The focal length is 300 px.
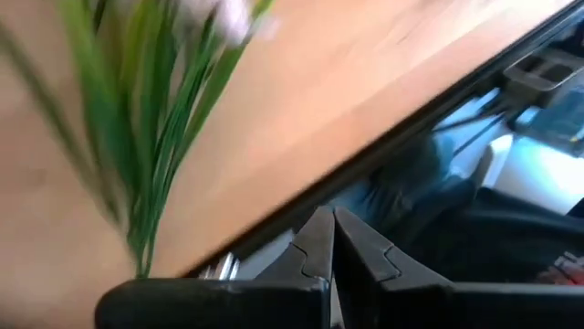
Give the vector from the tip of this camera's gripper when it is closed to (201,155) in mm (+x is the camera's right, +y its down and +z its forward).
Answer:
(-65, -26, 65)

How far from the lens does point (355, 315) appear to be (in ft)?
0.218

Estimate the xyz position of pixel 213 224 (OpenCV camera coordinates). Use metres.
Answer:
(-0.058, 0.041, 0.210)

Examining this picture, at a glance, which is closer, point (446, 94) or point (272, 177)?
point (272, 177)

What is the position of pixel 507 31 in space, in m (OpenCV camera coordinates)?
(0.199, -0.127, 0.273)

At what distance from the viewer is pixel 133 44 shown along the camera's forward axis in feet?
0.404

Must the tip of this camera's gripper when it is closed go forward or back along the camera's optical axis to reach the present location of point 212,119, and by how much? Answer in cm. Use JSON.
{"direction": "forward", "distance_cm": 5.5}

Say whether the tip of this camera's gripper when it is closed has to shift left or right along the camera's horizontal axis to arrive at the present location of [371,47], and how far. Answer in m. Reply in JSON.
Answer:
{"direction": "right", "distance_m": 0.041}

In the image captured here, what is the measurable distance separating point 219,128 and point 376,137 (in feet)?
0.466

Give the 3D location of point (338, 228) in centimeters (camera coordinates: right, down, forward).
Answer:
(1.2, 1.7, 8.4)

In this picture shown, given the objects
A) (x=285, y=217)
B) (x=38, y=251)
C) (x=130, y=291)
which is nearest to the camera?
(x=130, y=291)

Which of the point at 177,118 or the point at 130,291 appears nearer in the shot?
the point at 130,291

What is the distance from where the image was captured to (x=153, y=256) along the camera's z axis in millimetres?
197

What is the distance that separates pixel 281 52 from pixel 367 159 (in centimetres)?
13.6

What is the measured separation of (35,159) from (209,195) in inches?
3.54

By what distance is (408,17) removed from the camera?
19.9 centimetres

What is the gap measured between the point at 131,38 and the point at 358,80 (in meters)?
0.141

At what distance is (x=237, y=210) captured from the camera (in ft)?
0.708

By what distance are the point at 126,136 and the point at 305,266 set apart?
119mm

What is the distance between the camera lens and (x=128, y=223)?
17.1 centimetres

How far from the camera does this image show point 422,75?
241 mm

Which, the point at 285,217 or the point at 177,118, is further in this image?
the point at 285,217

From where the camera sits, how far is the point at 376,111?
0.236 m

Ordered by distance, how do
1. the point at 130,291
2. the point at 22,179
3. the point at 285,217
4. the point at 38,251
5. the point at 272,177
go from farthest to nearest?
the point at 285,217
the point at 272,177
the point at 38,251
the point at 22,179
the point at 130,291

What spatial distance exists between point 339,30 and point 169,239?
172mm

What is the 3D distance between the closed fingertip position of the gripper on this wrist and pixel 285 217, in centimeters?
13.9

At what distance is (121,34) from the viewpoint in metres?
0.120
